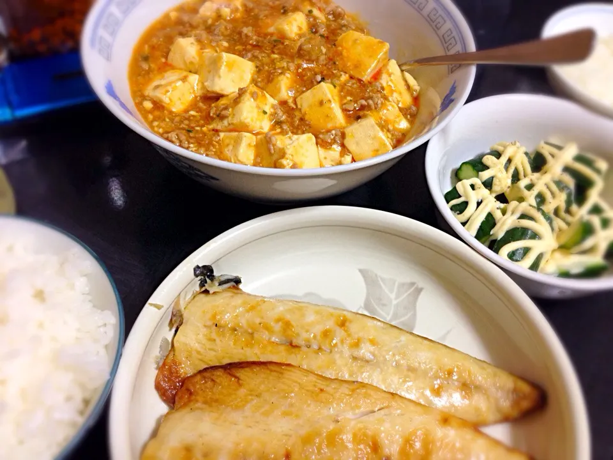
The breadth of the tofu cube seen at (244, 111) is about 25 millimeters.
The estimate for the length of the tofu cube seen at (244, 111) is 40 millimeters.
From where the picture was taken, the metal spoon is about 286 millimeters away.
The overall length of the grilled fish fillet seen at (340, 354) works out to 182 millimeters.
